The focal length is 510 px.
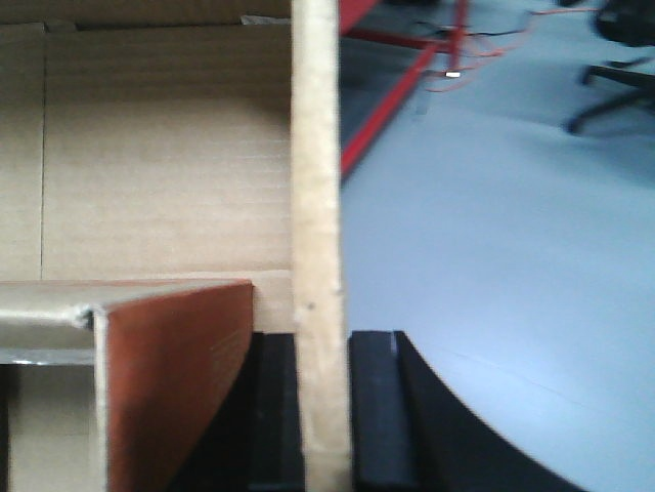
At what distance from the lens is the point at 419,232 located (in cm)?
120.3

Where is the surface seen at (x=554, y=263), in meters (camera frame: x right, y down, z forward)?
(0.507, 0.077, 1.139)

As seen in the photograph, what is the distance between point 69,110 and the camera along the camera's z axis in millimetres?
274

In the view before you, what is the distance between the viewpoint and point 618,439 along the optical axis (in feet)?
3.298

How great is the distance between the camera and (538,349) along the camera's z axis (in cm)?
106.8

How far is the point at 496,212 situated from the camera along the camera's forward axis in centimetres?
122.7

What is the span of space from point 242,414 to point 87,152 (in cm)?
23.0

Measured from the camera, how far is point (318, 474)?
77mm

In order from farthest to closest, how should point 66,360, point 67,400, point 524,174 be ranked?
point 524,174
point 67,400
point 66,360

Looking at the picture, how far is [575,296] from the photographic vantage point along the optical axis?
1106mm

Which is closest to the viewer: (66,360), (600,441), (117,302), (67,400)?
(117,302)

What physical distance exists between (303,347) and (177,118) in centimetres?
21.2

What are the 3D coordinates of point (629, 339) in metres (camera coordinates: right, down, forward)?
(0.629, 0.229, 1.062)

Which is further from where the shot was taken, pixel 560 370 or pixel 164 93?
pixel 560 370

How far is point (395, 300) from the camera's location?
1121mm

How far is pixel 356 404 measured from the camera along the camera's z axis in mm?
86

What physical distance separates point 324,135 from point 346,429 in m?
0.051

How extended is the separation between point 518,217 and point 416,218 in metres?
0.241

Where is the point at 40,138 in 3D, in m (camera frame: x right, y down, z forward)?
(-0.154, -0.049, 0.274)

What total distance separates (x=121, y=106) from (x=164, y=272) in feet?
0.303

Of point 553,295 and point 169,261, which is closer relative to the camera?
point 169,261

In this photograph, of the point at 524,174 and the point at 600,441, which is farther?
the point at 524,174
